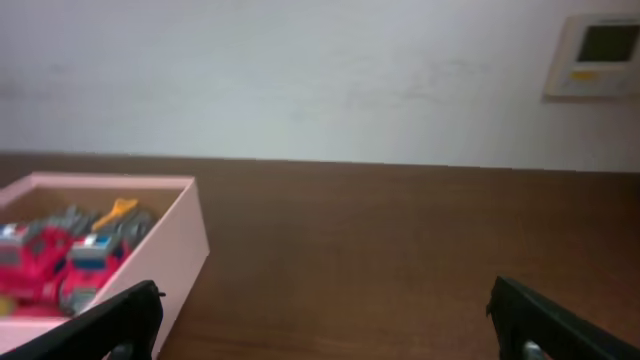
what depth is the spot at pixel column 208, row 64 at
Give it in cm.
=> It's about 57.1 cm away.
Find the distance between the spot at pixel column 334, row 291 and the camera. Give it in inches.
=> 13.5 in or so.
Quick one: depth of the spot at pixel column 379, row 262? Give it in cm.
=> It's 38.2 cm away.
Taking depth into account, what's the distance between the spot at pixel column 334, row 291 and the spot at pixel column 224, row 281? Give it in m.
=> About 0.121 m, straight-line.
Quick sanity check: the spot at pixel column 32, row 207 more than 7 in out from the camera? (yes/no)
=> Yes
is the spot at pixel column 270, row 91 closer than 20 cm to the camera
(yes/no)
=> No
